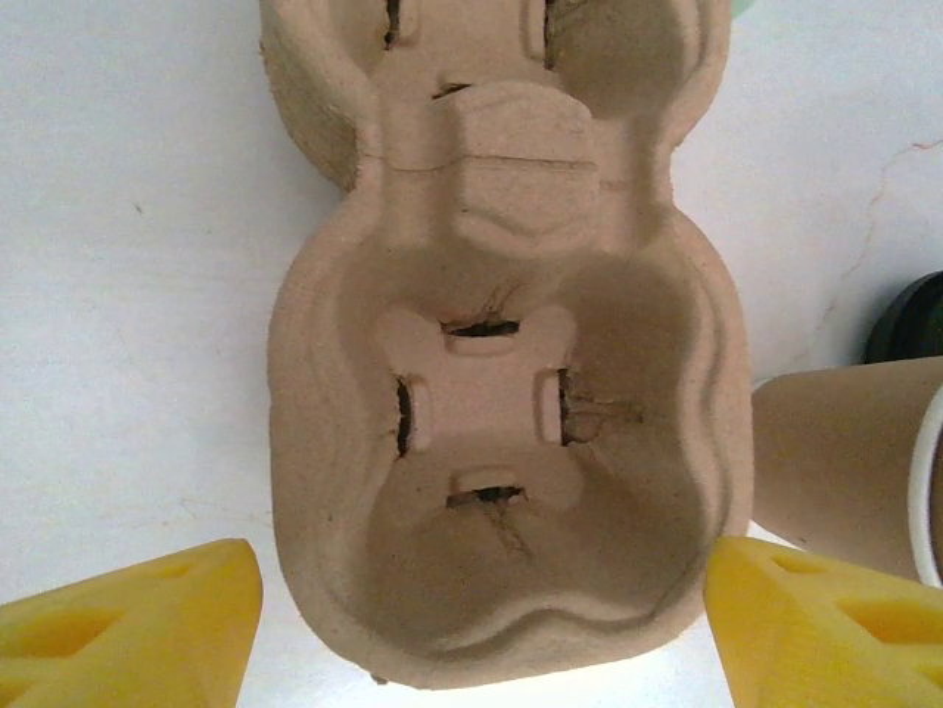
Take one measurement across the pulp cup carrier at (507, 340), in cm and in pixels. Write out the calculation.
Real size ≈ 10.4 cm
Edges: (269, 346), (745, 336)
Size in pixels = √((745 − 269)² + (346 − 336)²) = 476 px
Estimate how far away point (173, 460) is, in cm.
17.7
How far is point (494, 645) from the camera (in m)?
0.12
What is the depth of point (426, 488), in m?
0.15
